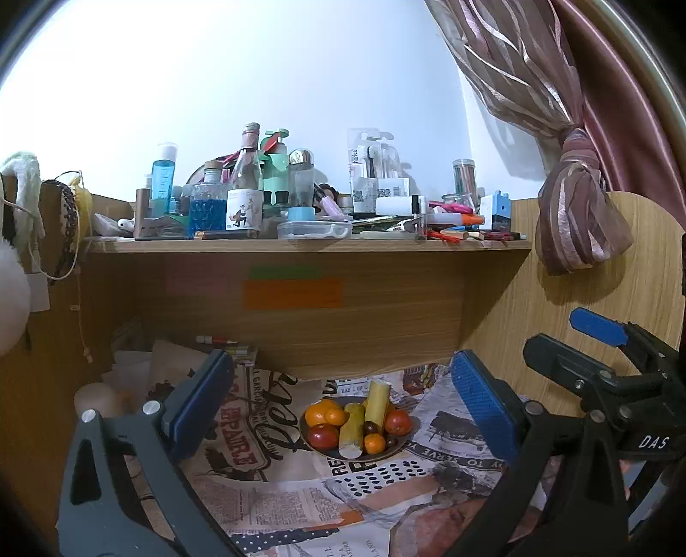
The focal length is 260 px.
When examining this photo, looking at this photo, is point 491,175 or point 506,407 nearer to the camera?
point 506,407

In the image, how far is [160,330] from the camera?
46.7cm

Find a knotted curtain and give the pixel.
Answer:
(575, 205)

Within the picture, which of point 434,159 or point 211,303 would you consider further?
point 434,159

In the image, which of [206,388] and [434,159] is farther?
[434,159]

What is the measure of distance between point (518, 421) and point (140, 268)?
62.2 centimetres

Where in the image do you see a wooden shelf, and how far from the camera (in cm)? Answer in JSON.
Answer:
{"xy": [309, 245], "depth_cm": 31.0}

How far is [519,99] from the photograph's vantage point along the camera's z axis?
279 millimetres

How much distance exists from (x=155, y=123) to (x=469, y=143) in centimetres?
79.9

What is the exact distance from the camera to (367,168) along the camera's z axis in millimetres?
484

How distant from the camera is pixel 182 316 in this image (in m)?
0.479

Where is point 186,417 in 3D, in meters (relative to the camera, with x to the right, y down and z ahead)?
(-0.051, 0.046, 0.066)

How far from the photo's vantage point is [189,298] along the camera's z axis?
48.0cm

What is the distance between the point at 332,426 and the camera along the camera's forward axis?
1.210 feet

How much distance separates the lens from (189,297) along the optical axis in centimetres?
48.0

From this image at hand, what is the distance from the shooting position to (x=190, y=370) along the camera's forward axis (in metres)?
0.366

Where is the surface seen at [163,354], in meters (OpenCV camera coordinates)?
(-0.308, 0.134, 0.361)

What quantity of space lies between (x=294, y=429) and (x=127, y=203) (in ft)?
1.802

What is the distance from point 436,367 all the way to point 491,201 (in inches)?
16.97
